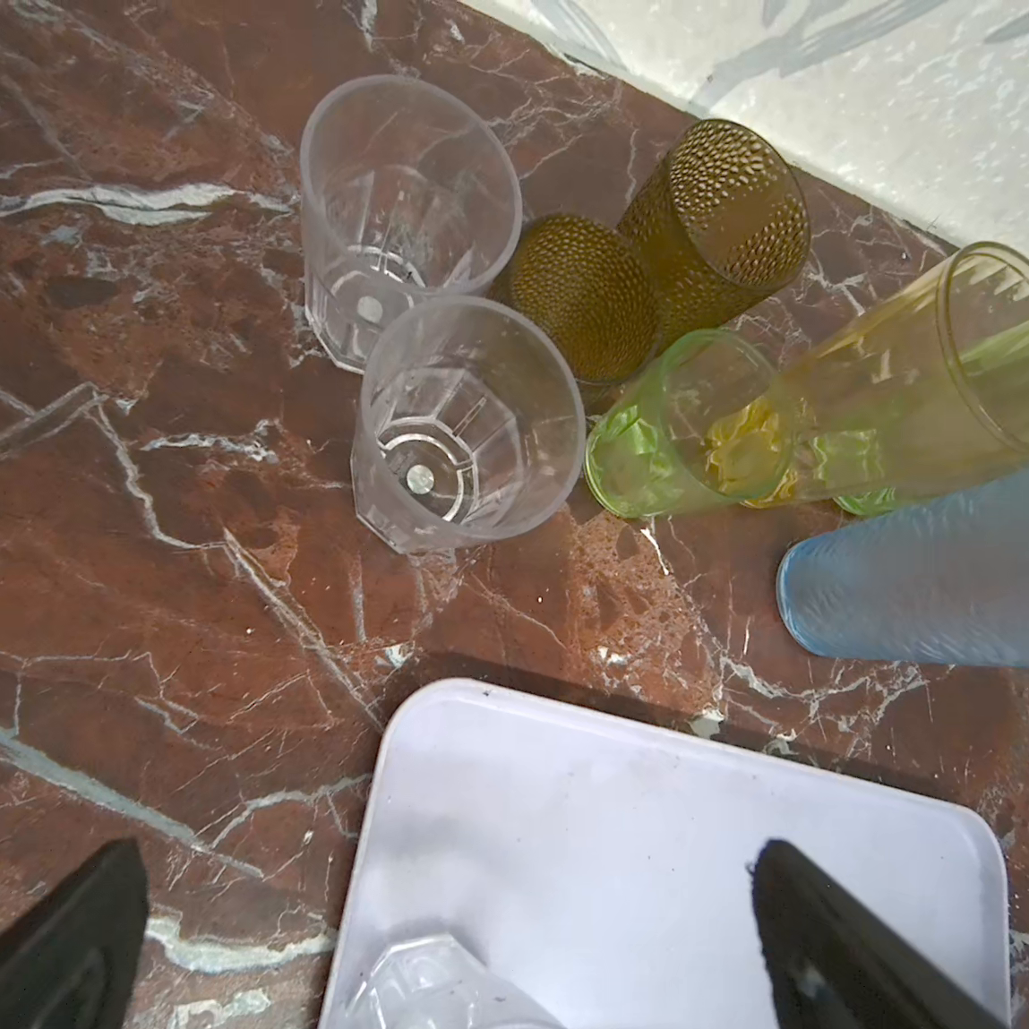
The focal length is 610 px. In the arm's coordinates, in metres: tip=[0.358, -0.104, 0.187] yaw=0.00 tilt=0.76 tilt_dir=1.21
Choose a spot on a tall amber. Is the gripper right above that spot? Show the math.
Tall amber: at (919, 373)
Where the gripper would land: (317, 763)
Error right in the picture ≈ 0.208 m
Error up in the picture ≈ 0.138 m
Picture right, in the arm's axes = (cos(yaw), sin(yaw)) = (cos(0.00), sin(0.00)) = (1.000, 0.000)
Picture up, in the arm's axes = (-sin(yaw), cos(yaw)) = (0.000, 1.000)
Move = error right * picture right + error up * picture up = 0.208 * (1.000, 0.000) + 0.138 * (0.000, 1.000) = (0.208, 0.138) m
New position = tip + move = (0.358, -0.104) + (0.208, 0.138) = (0.566, 0.034) m
Distance to move = sqrt(0.208^2 + 0.138^2) = 0.250 m
Lined up (within 0.02 m)? 0.250 >= 0.02, so no
